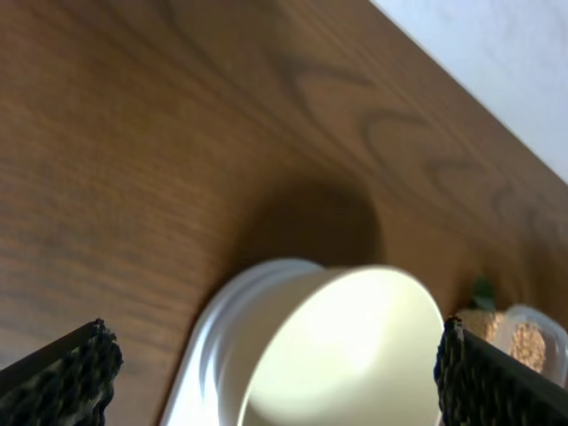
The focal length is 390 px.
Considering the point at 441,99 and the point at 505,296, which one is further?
the point at 505,296

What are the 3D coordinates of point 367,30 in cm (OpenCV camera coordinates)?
(7.6, -16.6, 34.7)

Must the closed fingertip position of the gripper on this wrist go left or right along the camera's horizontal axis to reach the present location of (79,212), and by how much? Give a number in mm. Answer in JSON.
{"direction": "left", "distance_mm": 123}

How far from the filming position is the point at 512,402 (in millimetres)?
70

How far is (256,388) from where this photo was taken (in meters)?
0.264

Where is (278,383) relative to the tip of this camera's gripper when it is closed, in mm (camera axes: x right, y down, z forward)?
(-2, 89, 180)

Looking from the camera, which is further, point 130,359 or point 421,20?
point 421,20

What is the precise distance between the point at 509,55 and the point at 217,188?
0.308 metres

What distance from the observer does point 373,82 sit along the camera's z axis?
1.167 ft

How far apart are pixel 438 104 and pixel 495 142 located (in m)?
0.120

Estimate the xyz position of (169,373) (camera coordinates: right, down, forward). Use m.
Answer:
(-0.081, 0.114, 0.270)

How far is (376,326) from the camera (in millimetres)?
299

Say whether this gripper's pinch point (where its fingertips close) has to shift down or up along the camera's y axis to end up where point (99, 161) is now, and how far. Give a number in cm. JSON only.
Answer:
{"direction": "up", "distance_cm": 6.6}

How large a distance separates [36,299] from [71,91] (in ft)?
0.409

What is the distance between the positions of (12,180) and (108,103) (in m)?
0.070

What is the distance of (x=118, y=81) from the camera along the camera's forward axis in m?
0.239

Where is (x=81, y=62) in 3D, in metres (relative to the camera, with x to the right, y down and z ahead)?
(-0.121, -0.090, 0.227)

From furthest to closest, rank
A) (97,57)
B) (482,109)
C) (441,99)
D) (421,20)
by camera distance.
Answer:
1. (482,109)
2. (441,99)
3. (421,20)
4. (97,57)

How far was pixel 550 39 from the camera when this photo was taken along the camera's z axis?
33.1 centimetres

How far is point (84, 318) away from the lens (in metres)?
0.238

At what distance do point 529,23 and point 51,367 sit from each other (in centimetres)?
40.1

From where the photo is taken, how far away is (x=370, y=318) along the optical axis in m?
0.298

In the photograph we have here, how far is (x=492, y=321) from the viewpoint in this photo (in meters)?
0.402

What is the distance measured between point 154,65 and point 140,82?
1.5cm

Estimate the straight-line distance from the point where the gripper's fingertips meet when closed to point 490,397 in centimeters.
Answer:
4.7

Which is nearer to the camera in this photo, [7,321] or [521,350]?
[7,321]

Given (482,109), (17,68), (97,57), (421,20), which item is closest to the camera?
(17,68)
